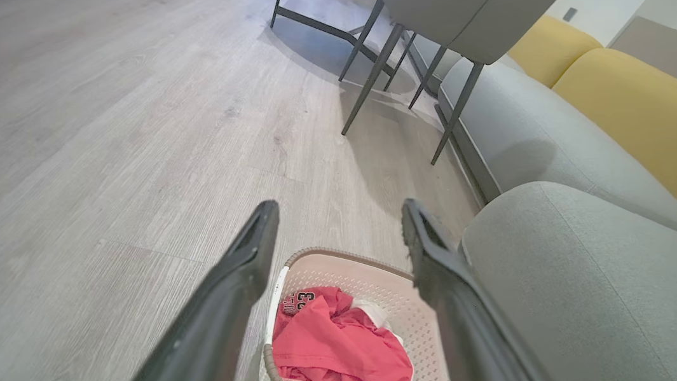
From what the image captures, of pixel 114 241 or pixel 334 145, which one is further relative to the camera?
pixel 334 145

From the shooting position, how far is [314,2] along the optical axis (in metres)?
2.384

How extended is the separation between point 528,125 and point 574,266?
692mm

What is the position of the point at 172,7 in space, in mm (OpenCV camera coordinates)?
(-746, -822, 1338)

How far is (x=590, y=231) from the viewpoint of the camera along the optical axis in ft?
1.748

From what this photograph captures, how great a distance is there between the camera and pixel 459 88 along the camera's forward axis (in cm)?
152.0

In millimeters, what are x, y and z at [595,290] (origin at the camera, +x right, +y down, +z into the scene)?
(396, 156, 465)

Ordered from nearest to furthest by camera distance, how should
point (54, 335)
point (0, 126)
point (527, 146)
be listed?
point (54, 335)
point (0, 126)
point (527, 146)

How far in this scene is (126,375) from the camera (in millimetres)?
444

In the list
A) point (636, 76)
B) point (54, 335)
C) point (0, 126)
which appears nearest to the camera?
point (54, 335)

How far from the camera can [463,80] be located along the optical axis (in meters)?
1.514

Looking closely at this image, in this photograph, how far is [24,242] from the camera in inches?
20.19

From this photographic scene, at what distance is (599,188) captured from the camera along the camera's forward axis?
2.548 feet

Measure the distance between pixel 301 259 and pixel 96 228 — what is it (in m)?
0.388

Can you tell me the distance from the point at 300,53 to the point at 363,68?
1.229ft

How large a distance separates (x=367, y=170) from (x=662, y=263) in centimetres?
72.6

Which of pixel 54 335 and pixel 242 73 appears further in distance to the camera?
pixel 242 73

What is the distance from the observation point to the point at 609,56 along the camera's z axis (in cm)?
152.2

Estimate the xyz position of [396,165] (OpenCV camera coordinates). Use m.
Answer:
(0.210, -0.092, 1.111)

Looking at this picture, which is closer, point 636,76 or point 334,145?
point 334,145

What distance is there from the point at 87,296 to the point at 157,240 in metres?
0.138

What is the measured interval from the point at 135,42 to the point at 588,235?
1379 mm

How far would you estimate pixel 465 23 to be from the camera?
0.872 m
